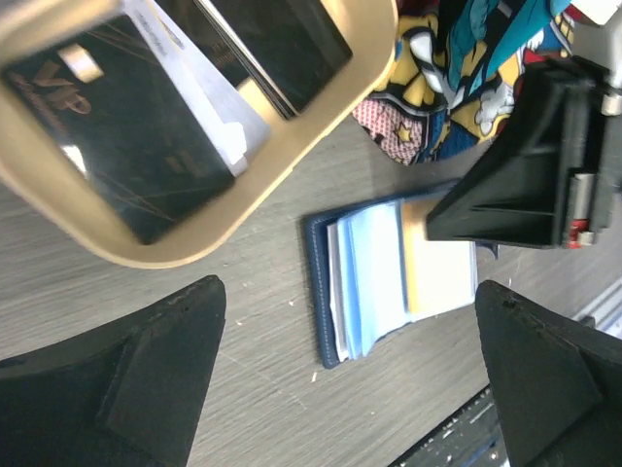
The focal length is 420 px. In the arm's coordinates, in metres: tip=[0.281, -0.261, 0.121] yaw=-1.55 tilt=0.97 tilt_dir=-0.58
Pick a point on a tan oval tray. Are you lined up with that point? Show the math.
Tan oval tray: at (19, 153)
Going straight down, the gripper lands at: (228, 250)
Error right in the picture: about -0.088 m
Error up in the picture: about 0.047 m
Picture right, in the arm's axes = (cos(yaw), sin(yaw)) = (cos(-1.55), sin(-1.55)) = (0.021, -1.000)
Picture up, in the arm's axes = (-sin(yaw), cos(yaw)) = (1.000, 0.021)
Move = error right * picture right + error up * picture up = -0.088 * (0.021, -1.000) + 0.047 * (1.000, 0.021) = (0.045, 0.089) m
New position = tip + move = (0.281, -0.261) + (0.045, 0.089) = (0.326, -0.172) m
Distance to move = sqrt(0.045^2 + 0.089^2) = 0.100 m
Lined up (within 0.02 m)? 0.100 >= 0.02, so no
